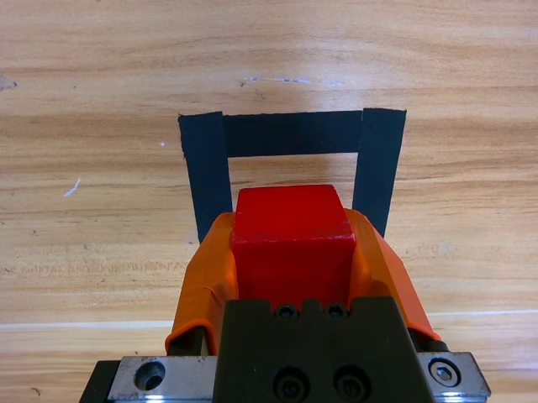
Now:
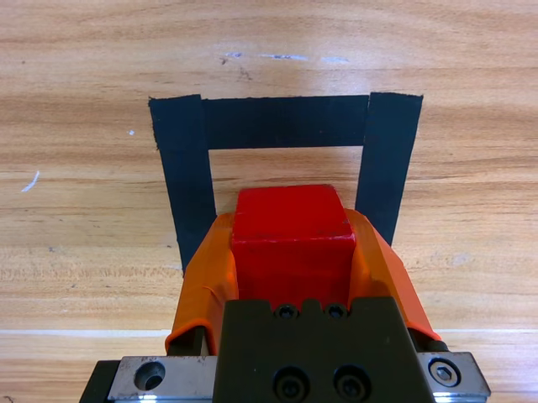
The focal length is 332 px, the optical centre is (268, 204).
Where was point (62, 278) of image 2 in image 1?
[93, 273]
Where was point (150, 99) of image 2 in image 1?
[180, 116]
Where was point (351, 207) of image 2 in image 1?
[349, 206]
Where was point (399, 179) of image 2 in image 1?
[389, 180]
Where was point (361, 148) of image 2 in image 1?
[356, 154]
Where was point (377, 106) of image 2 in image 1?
[369, 119]
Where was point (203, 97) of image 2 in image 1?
[224, 114]
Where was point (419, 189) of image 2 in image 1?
[406, 188]
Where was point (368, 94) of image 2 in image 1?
[361, 109]
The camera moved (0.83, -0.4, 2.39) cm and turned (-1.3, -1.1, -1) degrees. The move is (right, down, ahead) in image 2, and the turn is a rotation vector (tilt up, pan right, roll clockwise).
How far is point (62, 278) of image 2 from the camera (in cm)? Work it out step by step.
Match in image 1: (93, 273)
Lens distortion: small
With the camera's turn undone = (93, 273) rotated by (1.3, 1.1, 1) degrees = (101, 262)
Disparity in x = 101 - 62 = 39 px
Pixels from centre = 101 - 268 = -167 px
Depth = (focal length × move right - pixels from centre × move ahead) / disparity = (332 × 0.83 - (-167) × 2.39) / 39 = (275.56 - (-399.13)) / 39 = 674.69 / 39 = 17.3 cm
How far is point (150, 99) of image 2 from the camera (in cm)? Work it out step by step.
Match in image 1: (180, 116)
Lens distortion: small
With the camera's turn undone = (180, 116) rotated by (1.3, 1.1, 1) degrees = (188, 107)
Disparity in x = 188 - 150 = 38 px
Pixels from centre = 188 - 268 = -80 px
Depth = (focal length × move right - pixels from centre × move ahead) / disparity = (332 × 0.83 - (-80) × 2.39) / 38 = (275.56 - (-191.2)) / 38 = 466.76 / 38 = 12.3 cm
